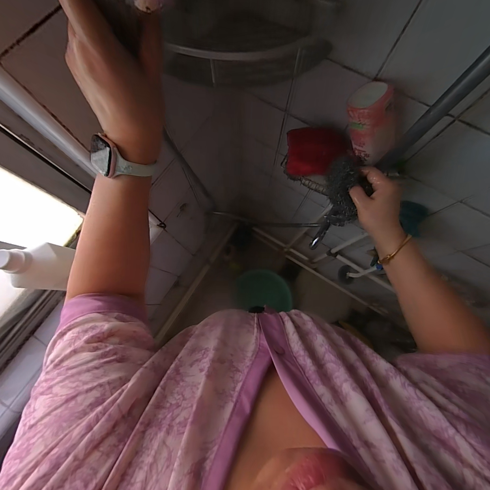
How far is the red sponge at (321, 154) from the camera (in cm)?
51.2
